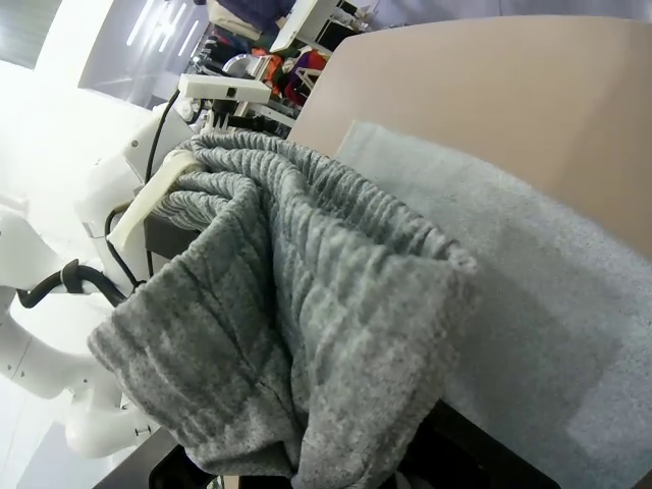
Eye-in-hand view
**Question:** Tell me the distance from the viewpoint to the spot at pixel (486, 157). Answer in centimeters. Round it. Number only.
**Answer:** 20

**Question:** What is the Euclidean distance between the spot at pixel (161, 130) and the spot at pixel (163, 19), in centimeters? Round it. Number only.
**Answer:** 564

**Question:** Tell me the distance from the viewpoint to the spot at pixel (468, 354). Answer in centimeters. Round it. Number only.
**Answer:** 17

**Question:** Looking at this photo, would you say the spot at pixel (163, 19) is nearer to the camera than the spot at pixel (161, 130)? Return a boolean.
**Answer:** false

**Question:** Looking at this photo, what's the depth of the spot at pixel (121, 168), in centimeters? Round it. Number only.
**Answer:** 31

**Question:** how far between the spot at pixel (121, 168) and the spot at pixel (449, 102)
Answer in centimeters. Round it. Number only.
**Answer:** 30

**Question:** depth of the spot at pixel (449, 102)
Answer in centimeters. Round it. Number only.
**Answer:** 25

